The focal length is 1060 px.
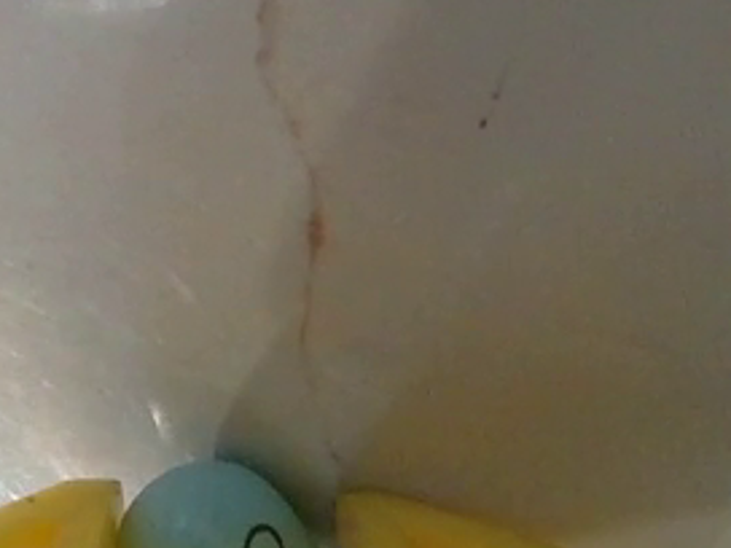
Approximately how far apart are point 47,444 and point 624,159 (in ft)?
0.20

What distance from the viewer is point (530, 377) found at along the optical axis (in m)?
0.08

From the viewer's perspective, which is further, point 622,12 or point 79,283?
point 79,283

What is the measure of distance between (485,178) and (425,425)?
0.078 feet

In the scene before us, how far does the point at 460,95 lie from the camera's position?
62 mm

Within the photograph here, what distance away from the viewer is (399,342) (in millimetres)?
77

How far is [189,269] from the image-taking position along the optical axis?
0.08 meters

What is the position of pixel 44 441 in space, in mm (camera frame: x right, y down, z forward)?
(-30, 16, 98)

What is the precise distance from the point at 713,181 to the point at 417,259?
1.9 centimetres

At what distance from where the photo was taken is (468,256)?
0.231ft

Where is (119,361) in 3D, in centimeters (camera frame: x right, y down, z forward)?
(-2.0, 0.7, 8.7)

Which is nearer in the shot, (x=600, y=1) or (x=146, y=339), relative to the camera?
(x=600, y=1)

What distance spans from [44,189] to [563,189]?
0.121 feet

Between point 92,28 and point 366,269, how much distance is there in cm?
2.5

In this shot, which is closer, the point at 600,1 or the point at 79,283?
the point at 600,1

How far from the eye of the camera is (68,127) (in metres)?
0.07

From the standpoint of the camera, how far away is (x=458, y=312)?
0.07m

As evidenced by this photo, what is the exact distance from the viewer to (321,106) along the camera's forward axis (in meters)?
0.07

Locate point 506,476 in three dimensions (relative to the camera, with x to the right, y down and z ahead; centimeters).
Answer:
(1.0, 1.5, 8.4)

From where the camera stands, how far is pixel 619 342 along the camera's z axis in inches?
2.83
